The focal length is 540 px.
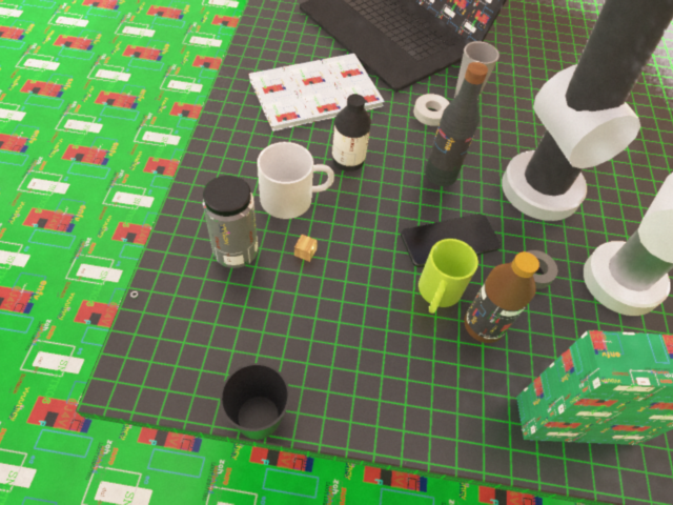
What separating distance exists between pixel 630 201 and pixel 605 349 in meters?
0.522

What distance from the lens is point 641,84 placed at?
1.172 meters

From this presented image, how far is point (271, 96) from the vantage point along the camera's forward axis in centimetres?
105.1

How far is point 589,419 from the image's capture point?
0.646 metres

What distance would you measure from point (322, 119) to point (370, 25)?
0.313m

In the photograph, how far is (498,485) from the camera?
0.702 m

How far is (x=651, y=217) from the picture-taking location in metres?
0.710

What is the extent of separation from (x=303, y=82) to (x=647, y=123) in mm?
704

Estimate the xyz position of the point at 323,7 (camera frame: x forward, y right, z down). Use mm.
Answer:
(1227, -31, -559)

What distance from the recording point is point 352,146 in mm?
921

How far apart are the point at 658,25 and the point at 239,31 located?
82.6cm

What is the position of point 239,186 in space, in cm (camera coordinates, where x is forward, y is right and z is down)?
(74.6, -13.6, -9.2)

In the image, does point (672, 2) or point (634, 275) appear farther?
point (634, 275)

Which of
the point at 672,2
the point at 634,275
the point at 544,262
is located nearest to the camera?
the point at 672,2

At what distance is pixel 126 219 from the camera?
163.7cm

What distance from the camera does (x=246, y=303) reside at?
812 millimetres

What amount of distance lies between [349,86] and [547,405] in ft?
2.322

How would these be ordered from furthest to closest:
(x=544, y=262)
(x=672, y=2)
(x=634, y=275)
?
(x=544, y=262), (x=634, y=275), (x=672, y=2)

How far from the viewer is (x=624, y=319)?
2.771 feet

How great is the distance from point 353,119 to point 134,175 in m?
1.093

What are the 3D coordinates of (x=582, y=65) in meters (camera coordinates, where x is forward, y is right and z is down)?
(0.749, 0.339, -0.259)
